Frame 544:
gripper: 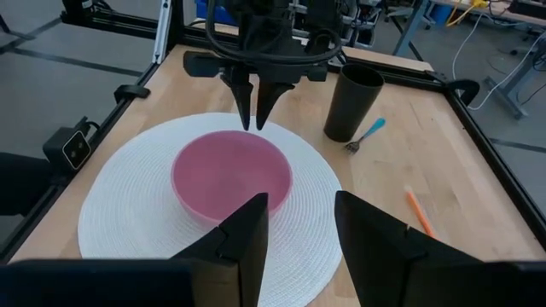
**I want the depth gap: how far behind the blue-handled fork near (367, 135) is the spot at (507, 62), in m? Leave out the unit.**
2.73

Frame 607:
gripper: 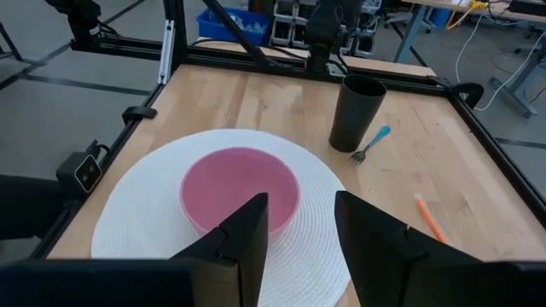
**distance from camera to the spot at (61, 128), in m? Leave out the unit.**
1.68

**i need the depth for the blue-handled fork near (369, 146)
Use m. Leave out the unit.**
0.55

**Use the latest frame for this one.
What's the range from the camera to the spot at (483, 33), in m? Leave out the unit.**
3.93

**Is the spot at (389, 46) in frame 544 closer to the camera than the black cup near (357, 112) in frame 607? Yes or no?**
no

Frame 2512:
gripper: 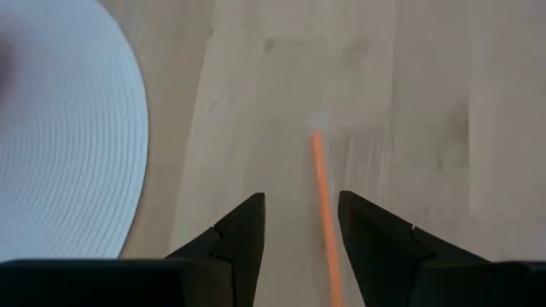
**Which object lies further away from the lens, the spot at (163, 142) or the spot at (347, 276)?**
spot at (163, 142)

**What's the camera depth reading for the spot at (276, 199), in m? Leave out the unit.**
0.18

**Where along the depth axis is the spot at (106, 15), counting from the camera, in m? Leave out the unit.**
0.23

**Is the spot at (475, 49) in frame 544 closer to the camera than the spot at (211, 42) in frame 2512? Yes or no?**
no

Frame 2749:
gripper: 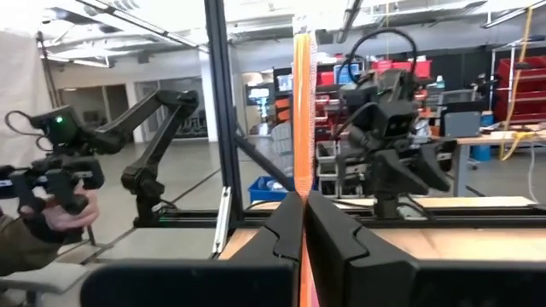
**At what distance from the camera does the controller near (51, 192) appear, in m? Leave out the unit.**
0.47

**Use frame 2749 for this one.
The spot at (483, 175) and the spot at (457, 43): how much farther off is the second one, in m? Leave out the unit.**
0.96

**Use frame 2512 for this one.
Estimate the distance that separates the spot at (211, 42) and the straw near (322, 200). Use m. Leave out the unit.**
0.15

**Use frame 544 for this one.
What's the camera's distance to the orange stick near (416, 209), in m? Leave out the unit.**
0.44

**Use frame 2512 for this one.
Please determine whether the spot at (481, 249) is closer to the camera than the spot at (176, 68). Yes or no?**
yes

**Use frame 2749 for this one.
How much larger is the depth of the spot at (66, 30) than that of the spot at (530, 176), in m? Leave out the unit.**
1.14

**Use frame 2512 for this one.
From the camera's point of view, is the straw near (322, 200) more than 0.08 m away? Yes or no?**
yes

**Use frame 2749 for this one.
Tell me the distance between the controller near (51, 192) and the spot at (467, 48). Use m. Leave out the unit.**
5.22

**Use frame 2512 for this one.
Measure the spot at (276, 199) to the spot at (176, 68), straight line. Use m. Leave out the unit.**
0.13

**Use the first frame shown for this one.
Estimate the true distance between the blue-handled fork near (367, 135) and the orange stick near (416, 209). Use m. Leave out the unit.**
0.18

